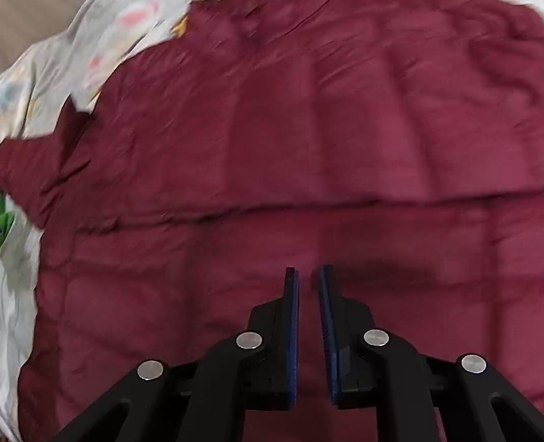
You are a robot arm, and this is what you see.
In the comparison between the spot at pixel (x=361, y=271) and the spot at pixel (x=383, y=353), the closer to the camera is the spot at pixel (x=383, y=353).
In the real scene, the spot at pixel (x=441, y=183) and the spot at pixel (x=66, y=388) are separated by 37 cm, point to point.
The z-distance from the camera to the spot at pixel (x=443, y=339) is 12 cm.
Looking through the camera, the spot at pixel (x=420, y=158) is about 16 cm away.
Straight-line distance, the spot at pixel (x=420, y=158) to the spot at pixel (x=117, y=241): 24 cm.
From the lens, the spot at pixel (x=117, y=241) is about 26 cm away.
